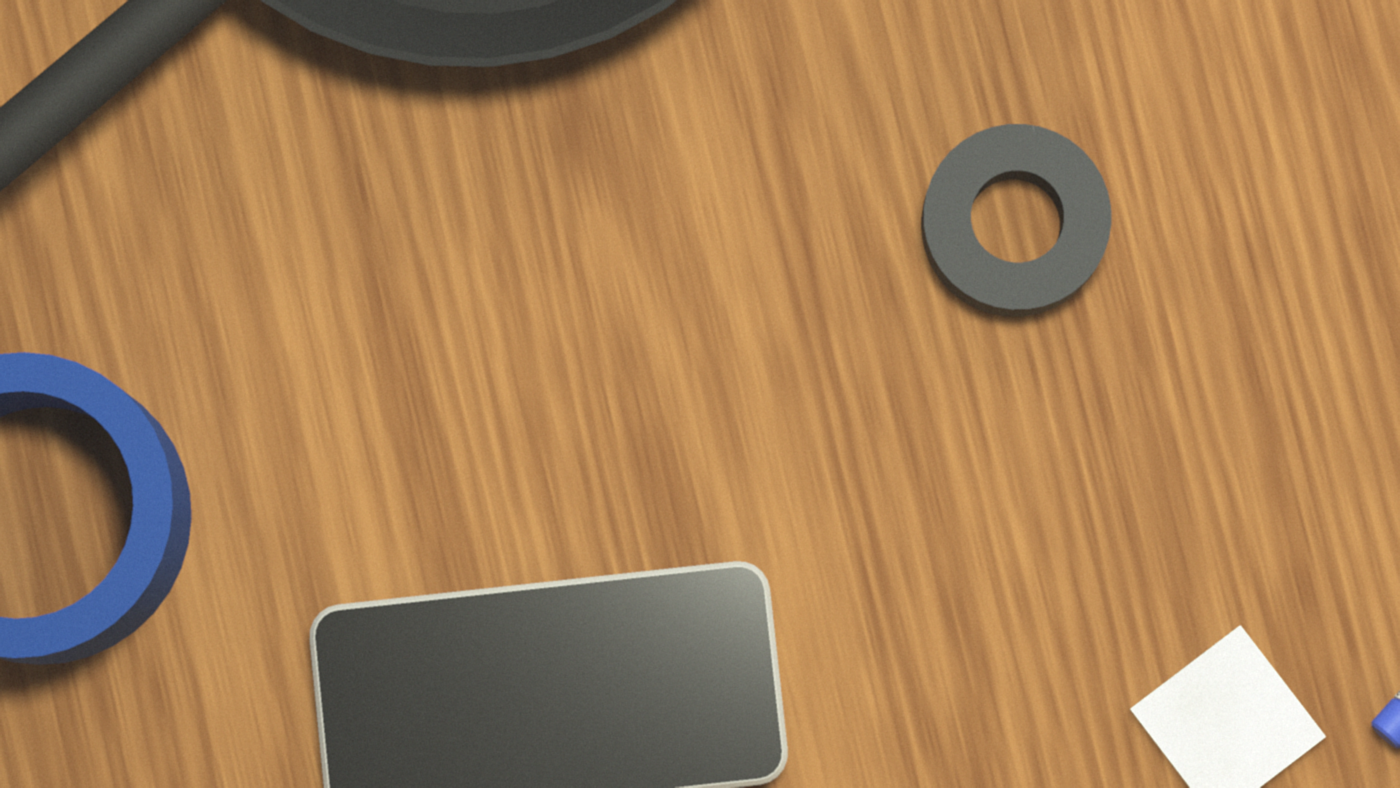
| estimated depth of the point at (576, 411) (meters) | 1.38 |
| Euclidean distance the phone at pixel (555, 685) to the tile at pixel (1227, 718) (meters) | 0.23 |
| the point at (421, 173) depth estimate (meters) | 1.39 |
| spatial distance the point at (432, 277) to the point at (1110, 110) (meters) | 0.24 |
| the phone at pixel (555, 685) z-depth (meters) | 1.37 |
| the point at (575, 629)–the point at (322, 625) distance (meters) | 0.09 |
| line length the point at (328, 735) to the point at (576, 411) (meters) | 0.14 |
